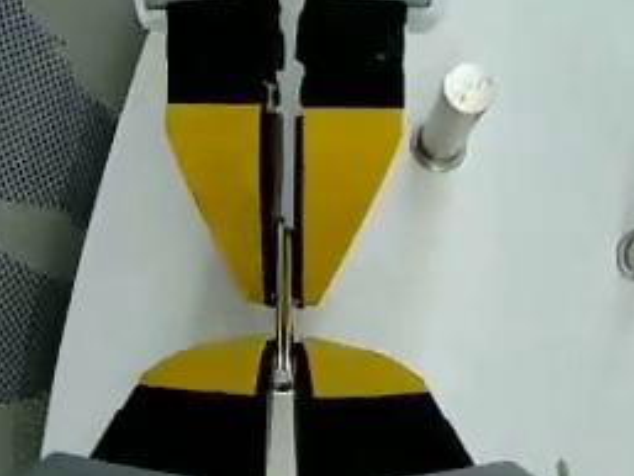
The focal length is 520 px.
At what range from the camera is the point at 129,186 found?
0.789 ft

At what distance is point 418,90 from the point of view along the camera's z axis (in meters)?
0.24

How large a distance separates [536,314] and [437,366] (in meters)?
0.05

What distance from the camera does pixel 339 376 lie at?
0.10 metres

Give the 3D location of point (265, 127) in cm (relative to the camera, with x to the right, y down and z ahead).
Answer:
(-1.1, -2.3, 10.6)

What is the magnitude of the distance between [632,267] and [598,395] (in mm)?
62

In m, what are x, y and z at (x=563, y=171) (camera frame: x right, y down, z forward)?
(0.122, -0.027, 0.236)

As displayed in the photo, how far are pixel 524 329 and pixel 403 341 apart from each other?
0.184 ft

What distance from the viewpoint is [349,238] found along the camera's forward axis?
112 millimetres

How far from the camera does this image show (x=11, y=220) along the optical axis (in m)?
0.23

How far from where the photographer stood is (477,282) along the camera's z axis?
229 millimetres

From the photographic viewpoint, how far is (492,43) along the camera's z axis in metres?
0.25

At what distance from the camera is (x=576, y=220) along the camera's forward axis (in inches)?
9.12

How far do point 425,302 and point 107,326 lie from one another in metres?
0.14

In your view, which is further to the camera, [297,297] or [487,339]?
[487,339]

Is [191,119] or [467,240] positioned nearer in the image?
[191,119]

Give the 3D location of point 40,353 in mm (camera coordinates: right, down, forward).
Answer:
(-150, 73, 260)

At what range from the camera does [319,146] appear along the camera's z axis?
105 millimetres

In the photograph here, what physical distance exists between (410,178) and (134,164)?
133 millimetres

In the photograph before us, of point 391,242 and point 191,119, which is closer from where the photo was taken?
point 191,119

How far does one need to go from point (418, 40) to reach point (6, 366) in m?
0.28
